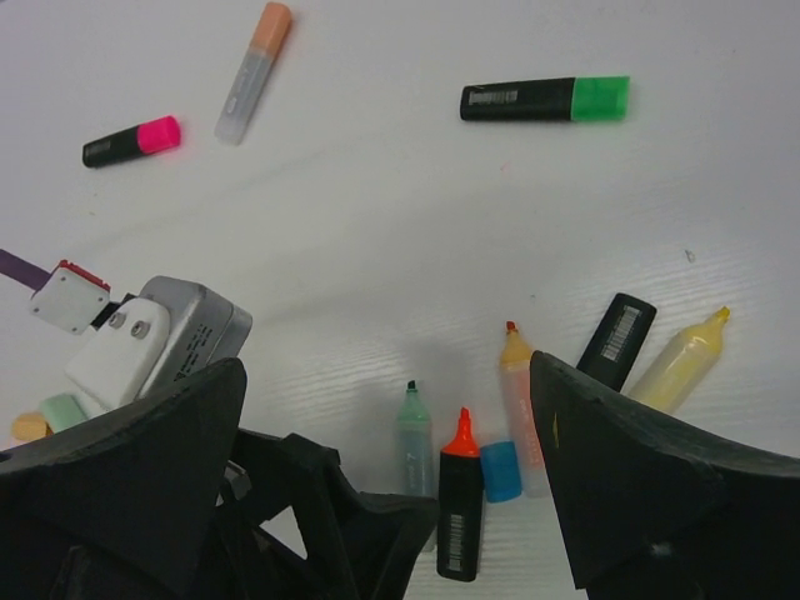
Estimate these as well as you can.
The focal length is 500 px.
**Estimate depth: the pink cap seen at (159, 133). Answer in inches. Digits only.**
16.3

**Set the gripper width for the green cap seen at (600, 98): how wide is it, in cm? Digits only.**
3.2

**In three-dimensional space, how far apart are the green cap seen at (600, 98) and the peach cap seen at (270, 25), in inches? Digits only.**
10.3

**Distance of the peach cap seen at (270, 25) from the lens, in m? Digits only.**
0.391

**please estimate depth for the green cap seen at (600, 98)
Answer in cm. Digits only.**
30.0

